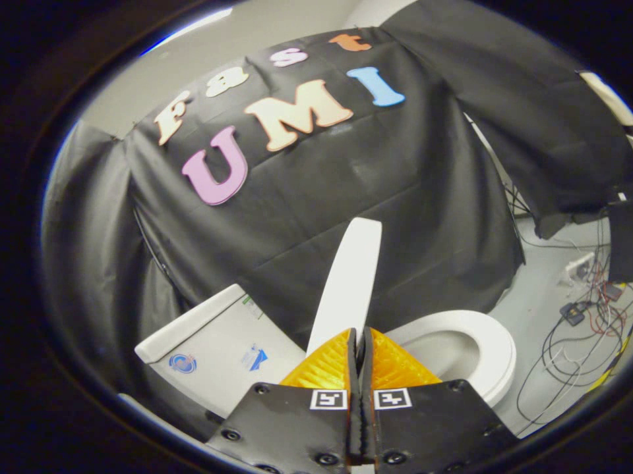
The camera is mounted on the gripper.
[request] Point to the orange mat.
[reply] Not in view
[request] The pale floor at [532, 309] — depth (centimeters)? Spell it out.
[reply] Forty-one centimetres
[request] How far from the camera would you say the spot at pixel [446, 185] is (centimeters)? Spell it out.
[reply] Sixty-seven centimetres
[request] Give the depth of the spot at pixel [473, 166] relative to the camera. In centimeters, please. Spell it out.
[reply] Sixty-three centimetres
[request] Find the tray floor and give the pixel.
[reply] Not found
